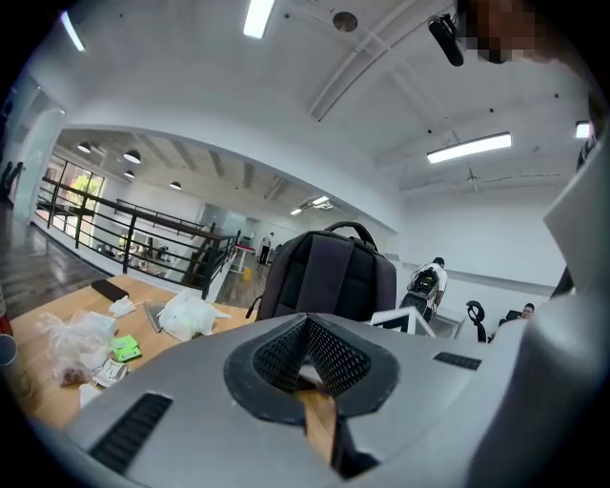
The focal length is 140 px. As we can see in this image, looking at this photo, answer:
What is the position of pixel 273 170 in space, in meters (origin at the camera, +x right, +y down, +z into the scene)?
(-0.484, -1.102, 1.997)

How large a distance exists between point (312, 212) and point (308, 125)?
333.2 cm

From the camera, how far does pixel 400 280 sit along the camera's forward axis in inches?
117.34

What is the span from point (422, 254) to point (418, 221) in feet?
2.534

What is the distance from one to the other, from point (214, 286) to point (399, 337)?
106.26 inches

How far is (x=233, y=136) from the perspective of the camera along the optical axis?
1.635 meters

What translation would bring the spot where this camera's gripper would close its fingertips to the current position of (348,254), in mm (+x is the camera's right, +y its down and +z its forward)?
(69, -35, 143)

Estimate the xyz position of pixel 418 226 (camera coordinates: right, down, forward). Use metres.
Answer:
(2.620, -0.399, 2.822)

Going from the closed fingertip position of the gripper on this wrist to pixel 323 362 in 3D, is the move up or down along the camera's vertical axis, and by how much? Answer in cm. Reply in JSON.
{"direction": "down", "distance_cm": 2.5}

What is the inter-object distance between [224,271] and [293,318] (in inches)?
138.94

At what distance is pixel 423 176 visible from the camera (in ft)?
7.996

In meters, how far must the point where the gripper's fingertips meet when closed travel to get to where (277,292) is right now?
0.172

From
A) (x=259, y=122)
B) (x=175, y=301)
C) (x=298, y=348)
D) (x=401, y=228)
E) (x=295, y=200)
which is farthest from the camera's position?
(x=295, y=200)

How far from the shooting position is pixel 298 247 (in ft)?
0.846

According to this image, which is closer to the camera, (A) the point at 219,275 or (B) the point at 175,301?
(B) the point at 175,301

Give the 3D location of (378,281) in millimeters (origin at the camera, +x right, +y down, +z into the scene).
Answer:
(144, 75, 261)

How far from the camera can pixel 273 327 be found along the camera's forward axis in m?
0.086

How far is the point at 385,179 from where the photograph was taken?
2823mm

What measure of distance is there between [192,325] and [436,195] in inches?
164.40

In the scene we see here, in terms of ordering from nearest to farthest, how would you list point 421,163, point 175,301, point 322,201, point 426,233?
point 175,301 → point 421,163 → point 426,233 → point 322,201

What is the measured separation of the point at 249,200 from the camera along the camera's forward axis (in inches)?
201.70

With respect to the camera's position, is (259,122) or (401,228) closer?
(259,122)

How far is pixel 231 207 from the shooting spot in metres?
4.908

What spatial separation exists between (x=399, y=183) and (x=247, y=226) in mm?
5139

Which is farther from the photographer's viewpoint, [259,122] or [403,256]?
[403,256]

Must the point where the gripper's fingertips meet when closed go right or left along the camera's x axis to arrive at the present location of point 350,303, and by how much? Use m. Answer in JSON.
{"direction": "right", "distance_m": 0.077}

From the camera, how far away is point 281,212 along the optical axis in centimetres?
527.4
